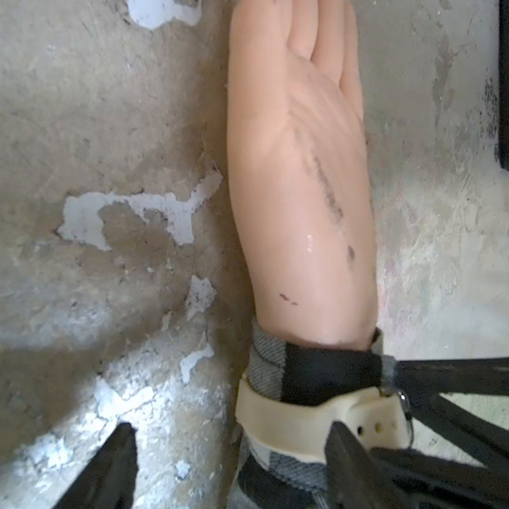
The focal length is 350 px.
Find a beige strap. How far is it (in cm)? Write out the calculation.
Location: (289, 429)
Opposite edges: (236, 414), (410, 432)
Span in pixels = √((410 − 236)² + (432 − 414)²) = 175 px
Real span ≈ 5.7 cm
Distance = focal length × real span ÷ span in pixels = 350 × 5.7 ÷ 175 = 11.4 cm
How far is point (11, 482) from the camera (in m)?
0.096
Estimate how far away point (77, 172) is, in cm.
10.4
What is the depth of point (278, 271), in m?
0.115
